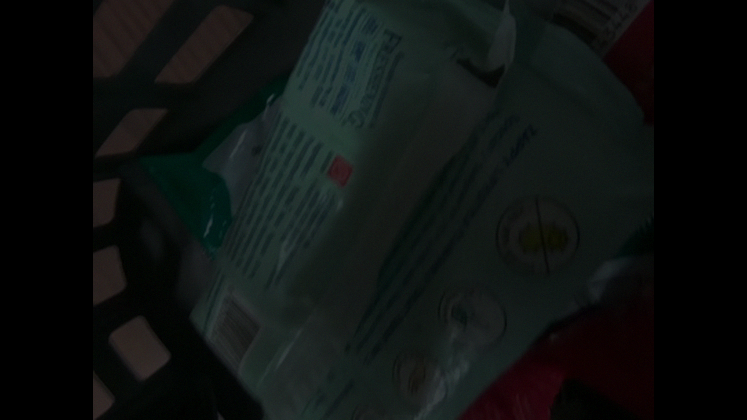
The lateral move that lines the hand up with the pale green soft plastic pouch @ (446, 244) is 0.5 inches to the right.
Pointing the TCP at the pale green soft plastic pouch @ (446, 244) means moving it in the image up.
